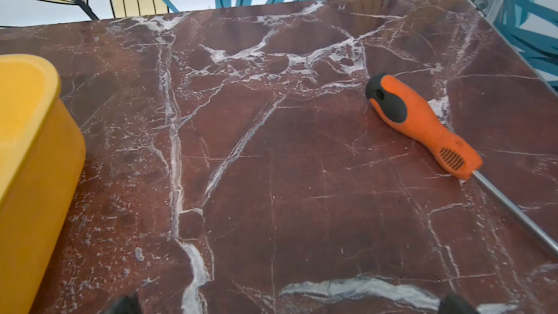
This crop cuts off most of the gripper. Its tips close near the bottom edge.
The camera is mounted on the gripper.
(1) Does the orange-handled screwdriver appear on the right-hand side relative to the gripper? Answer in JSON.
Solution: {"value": true}
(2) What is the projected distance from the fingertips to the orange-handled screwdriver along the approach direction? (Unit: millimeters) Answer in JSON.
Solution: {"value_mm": 156}
